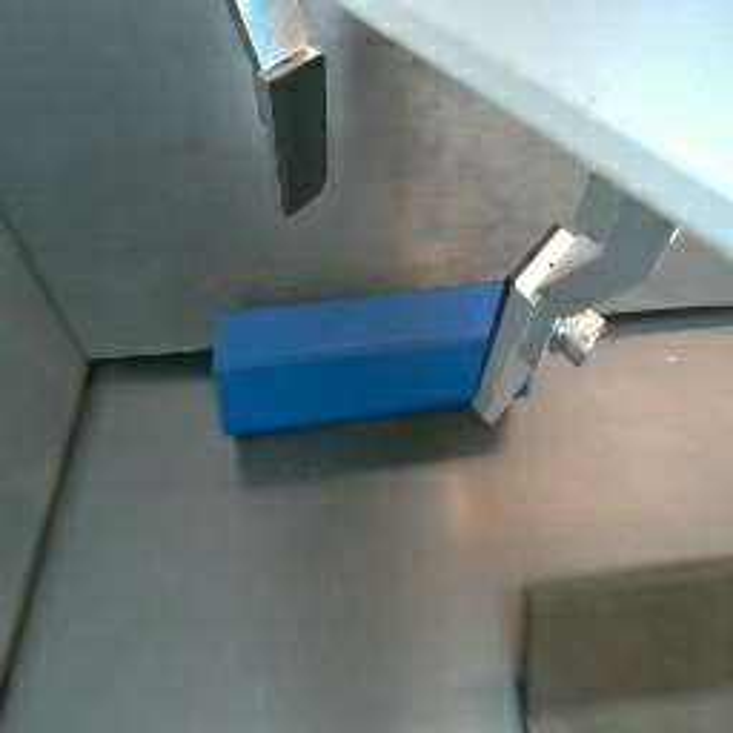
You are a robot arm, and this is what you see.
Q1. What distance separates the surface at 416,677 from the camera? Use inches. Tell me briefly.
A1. The z-distance from the camera to the surface at 416,677 is 7.1 inches.

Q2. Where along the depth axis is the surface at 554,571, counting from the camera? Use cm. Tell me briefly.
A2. From the viewpoint of this photo, the surface at 554,571 is 20.1 centimetres away.

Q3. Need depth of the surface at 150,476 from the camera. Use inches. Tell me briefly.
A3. Seen from the camera, the surface at 150,476 lies at a depth of 8.8 inches.

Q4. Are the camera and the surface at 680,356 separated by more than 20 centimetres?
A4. yes

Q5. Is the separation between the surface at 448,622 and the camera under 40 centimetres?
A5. yes

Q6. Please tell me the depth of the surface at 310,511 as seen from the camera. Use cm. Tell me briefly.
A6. The surface at 310,511 appears at a camera distance of 21.5 centimetres.

